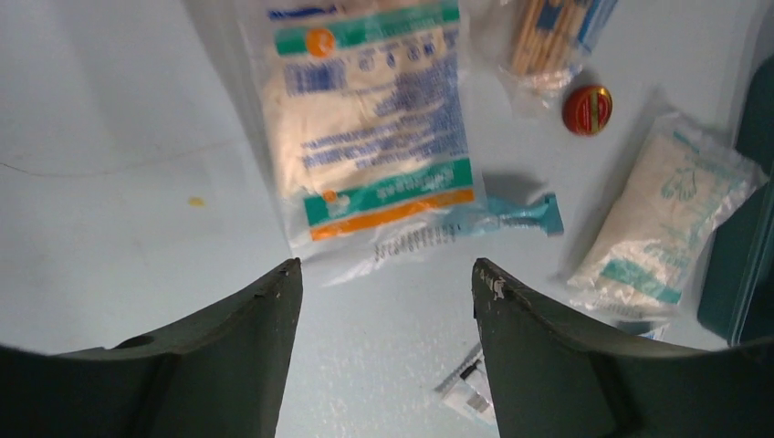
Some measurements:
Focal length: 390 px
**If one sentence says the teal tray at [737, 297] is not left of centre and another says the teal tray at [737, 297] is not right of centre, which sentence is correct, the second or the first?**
The first.

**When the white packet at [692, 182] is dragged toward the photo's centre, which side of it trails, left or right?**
Right.

